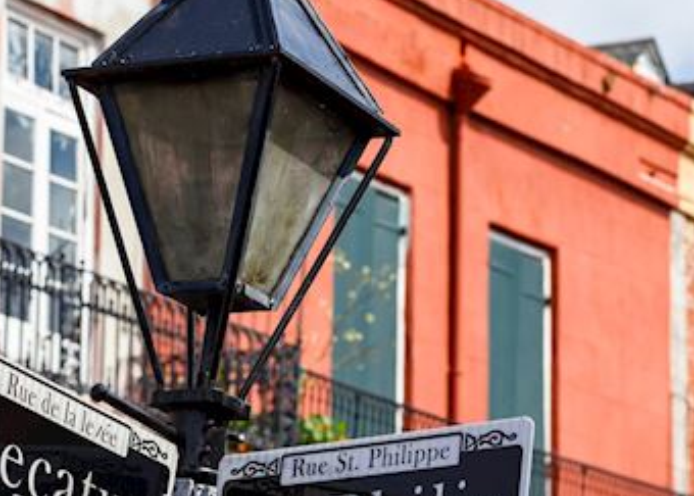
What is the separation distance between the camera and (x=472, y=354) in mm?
36386

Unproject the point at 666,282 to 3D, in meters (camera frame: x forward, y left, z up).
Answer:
(40.61, -2.36, -0.26)

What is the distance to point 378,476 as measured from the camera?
9.72 metres

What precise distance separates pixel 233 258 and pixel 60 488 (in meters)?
0.62

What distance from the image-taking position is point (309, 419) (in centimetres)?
3119

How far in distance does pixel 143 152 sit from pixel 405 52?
25818mm

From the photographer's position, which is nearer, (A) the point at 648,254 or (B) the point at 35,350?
(B) the point at 35,350

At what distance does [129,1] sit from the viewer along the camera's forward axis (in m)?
31.3

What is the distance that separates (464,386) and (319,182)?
26029mm

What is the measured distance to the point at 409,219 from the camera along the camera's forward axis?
35652 millimetres

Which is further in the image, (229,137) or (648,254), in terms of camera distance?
(648,254)

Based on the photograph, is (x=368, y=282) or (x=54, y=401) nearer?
(x=54, y=401)

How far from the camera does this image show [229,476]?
974 cm

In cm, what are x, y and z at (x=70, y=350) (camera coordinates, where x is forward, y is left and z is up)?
(2893, 146, -54)

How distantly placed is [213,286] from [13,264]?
743 inches

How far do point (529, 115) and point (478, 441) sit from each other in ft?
93.2

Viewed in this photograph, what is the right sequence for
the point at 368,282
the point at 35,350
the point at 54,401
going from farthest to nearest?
the point at 368,282 > the point at 35,350 > the point at 54,401

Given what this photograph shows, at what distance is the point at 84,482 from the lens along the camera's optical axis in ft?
30.9

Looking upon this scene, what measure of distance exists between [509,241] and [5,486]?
28.5 metres

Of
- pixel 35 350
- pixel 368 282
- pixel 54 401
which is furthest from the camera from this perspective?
pixel 368 282

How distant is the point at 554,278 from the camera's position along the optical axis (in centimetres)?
3832

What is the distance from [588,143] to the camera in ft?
129

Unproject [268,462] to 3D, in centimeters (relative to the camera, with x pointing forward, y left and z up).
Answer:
(980, 14, -38)
